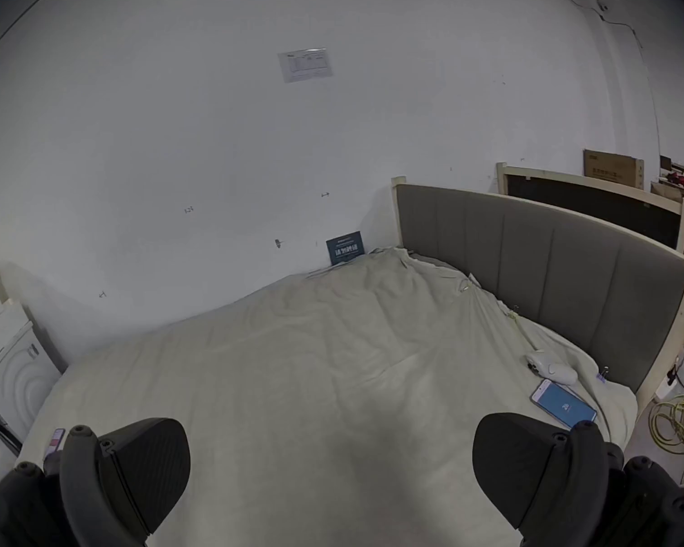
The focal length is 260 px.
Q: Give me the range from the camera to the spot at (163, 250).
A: 100.0 centimeters
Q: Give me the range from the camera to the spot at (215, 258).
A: 109.7 centimeters
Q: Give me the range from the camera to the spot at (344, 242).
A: 127.0 centimeters
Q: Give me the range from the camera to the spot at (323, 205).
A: 118.1 centimeters
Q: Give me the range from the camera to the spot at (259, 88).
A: 90.4 centimeters
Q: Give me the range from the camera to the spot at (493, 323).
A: 58.6 centimeters
